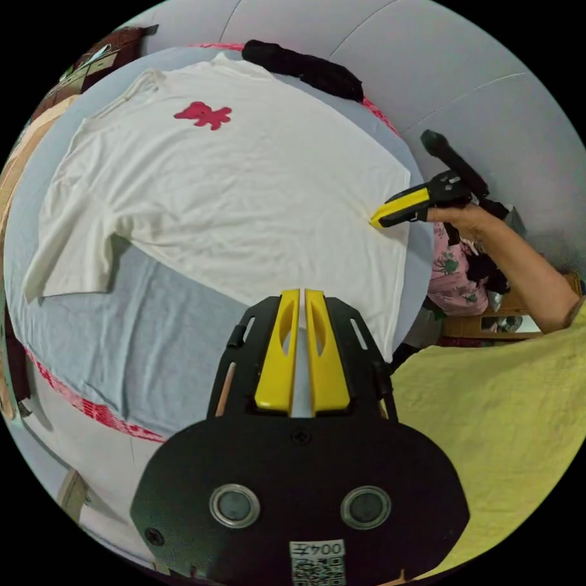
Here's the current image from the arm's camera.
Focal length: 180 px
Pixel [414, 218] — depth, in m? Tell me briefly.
The camera is separated from pixel [414, 218] by 0.309 m.

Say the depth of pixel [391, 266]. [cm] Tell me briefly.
From the viewpoint of this photo, pixel [391, 266] is 38.0 cm away.

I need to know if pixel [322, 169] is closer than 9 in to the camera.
no

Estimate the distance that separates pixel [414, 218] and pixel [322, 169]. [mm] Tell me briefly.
A string stretched from pixel [414, 218] to pixel [322, 169] would measure 219 mm.

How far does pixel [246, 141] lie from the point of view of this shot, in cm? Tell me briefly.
Relative to the camera, pixel [246, 141] sits at a depth of 26.6 cm.

